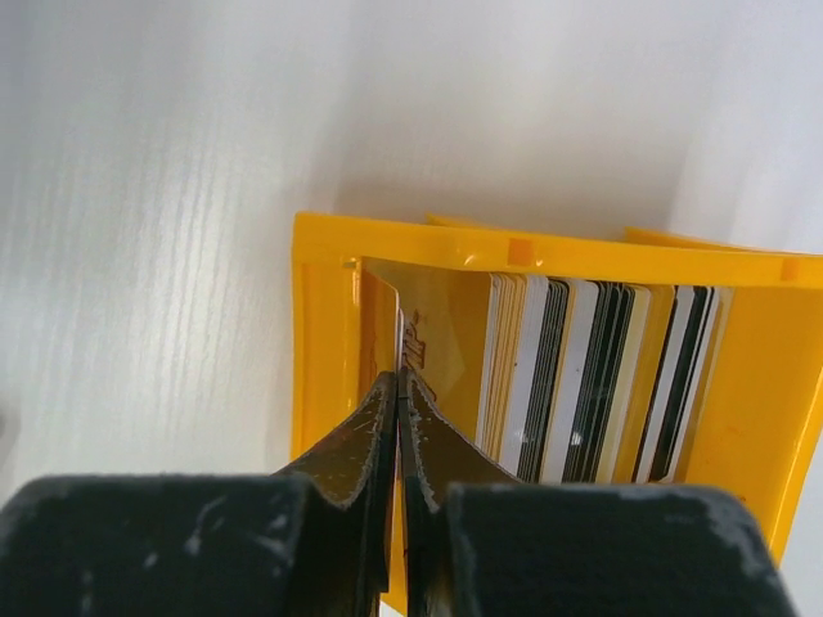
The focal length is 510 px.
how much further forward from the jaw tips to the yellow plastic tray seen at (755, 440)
~1.3 cm.
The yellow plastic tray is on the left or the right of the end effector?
Right.
